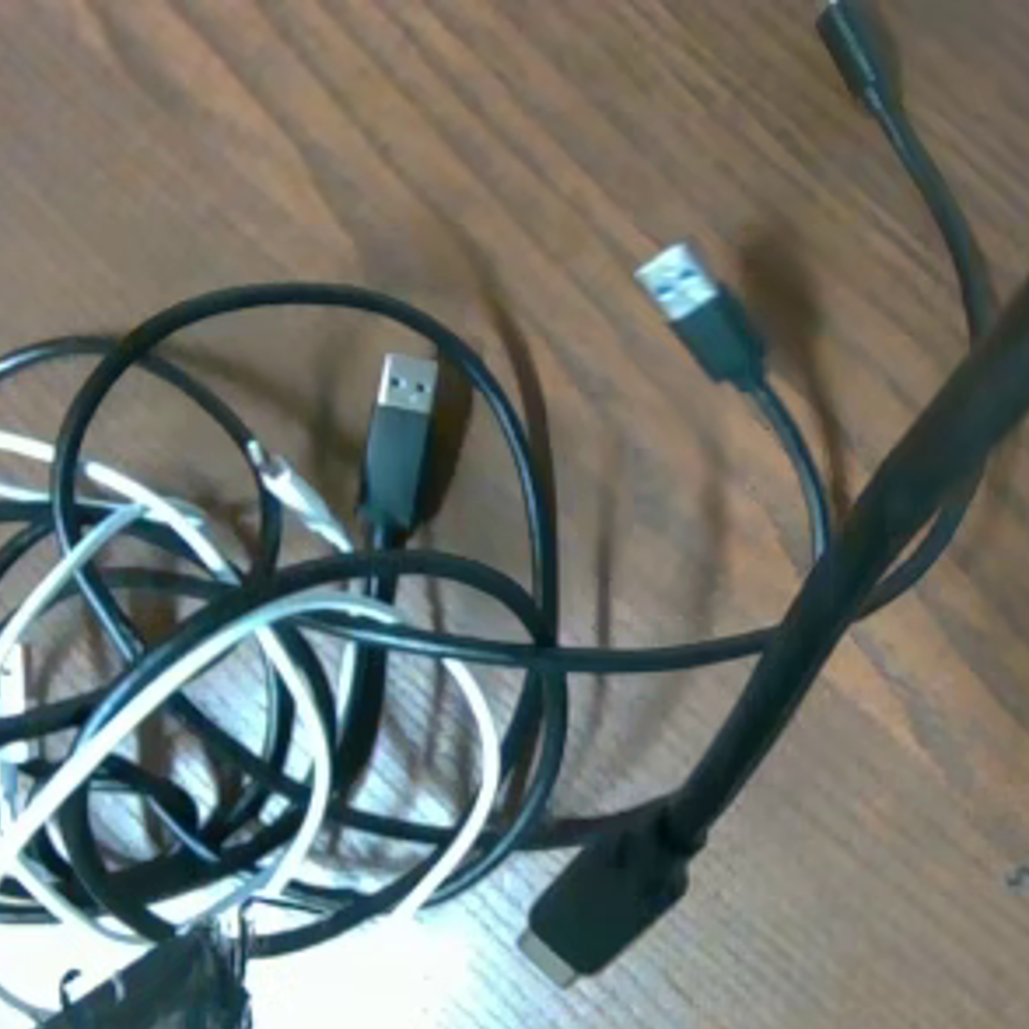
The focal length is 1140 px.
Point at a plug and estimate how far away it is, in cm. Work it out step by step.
Location: (397, 456)
Edge pixels: (388, 529), (409, 355)
Span in pixels = √((409 - 388)² + (529 - 355)²) = 175 px
Actual span ≈ 4.2 cm
Distance from the camera = focal length × actual span / span in pixels = 1140 × 4.2 / 175 = 27.4 cm
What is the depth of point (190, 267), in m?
0.287
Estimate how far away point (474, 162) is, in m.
0.282
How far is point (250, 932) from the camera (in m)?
0.275
